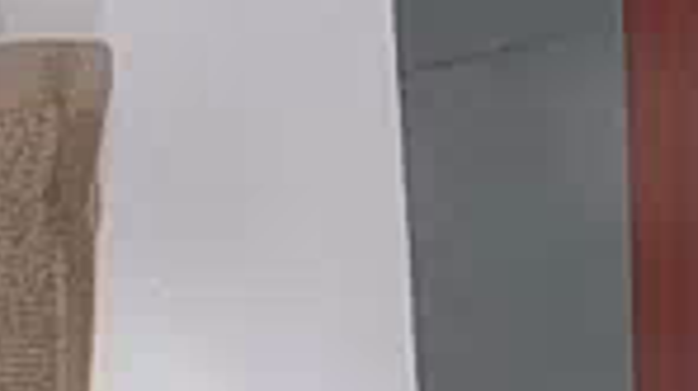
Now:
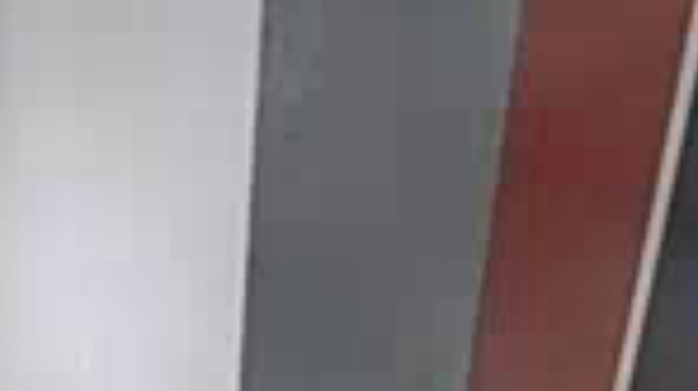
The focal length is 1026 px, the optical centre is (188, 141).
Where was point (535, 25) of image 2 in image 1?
[647, 171]
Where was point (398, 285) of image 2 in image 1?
out of view
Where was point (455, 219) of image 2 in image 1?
out of view
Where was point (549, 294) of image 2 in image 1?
out of view
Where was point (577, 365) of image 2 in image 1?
out of view
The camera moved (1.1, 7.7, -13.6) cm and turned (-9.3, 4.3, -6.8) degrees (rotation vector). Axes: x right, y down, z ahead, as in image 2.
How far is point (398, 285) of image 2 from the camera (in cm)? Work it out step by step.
Match in image 1: out of view, so can't triangulate
Depth by eye ≈ 214.7 cm
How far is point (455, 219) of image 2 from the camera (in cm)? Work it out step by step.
Match in image 1: out of view, so can't triangulate
Depth by eye ≈ 221.3 cm
